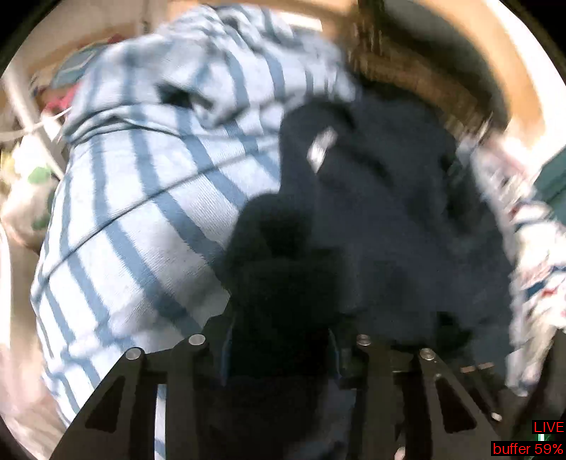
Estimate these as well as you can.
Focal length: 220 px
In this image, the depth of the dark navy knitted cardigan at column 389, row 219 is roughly 6.7 inches.
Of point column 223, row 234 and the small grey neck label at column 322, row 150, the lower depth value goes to point column 223, row 234.
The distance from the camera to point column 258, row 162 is 6.6 inches.
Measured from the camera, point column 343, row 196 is 6.4 inches away.
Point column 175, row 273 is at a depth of 4.9 inches.
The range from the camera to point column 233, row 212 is 5.8 inches.
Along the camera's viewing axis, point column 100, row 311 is 3.9 inches out.
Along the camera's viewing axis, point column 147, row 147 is 5.5 inches out.
